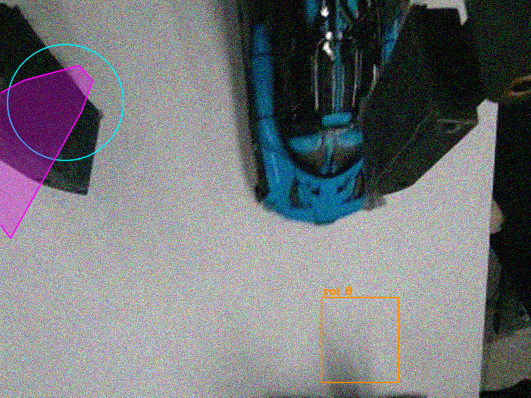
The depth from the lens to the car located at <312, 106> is 14.8 centimetres.
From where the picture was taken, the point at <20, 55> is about 7.3 centimetres away.
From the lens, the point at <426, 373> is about 28.9 centimetres away.
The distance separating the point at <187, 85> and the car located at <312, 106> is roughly 5.9 centimetres.
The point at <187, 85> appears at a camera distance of 16.9 centimetres.
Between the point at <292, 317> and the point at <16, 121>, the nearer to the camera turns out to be the point at <16, 121>.
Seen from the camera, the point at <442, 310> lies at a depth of 25.9 centimetres.
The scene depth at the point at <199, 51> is 16.3 centimetres.
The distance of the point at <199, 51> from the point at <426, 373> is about 28.2 centimetres.
